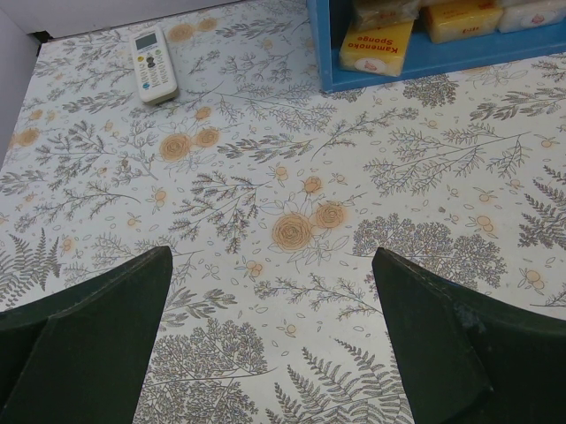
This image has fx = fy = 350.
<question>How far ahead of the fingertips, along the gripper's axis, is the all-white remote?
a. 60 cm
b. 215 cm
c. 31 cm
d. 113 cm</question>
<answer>c</answer>
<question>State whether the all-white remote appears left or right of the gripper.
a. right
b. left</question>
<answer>b</answer>
